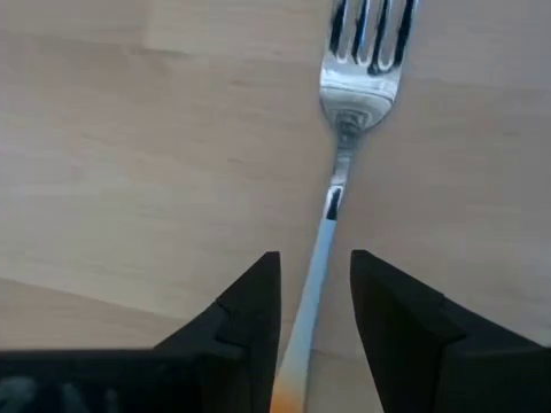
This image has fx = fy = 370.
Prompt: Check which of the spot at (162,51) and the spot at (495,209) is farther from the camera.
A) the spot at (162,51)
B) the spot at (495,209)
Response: A

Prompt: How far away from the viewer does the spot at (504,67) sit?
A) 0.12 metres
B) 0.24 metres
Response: A

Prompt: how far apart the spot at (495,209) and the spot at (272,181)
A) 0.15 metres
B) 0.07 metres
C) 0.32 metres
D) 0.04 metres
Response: B

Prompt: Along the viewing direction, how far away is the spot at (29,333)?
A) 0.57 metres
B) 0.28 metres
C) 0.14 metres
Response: C

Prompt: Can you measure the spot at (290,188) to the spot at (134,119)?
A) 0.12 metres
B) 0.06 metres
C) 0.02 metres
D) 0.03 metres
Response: B

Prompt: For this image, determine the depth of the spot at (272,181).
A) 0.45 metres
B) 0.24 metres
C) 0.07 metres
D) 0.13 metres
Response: D

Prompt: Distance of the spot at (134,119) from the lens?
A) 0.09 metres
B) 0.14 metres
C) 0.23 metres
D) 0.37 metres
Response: B

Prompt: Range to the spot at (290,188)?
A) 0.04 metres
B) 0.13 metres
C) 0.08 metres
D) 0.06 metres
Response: B

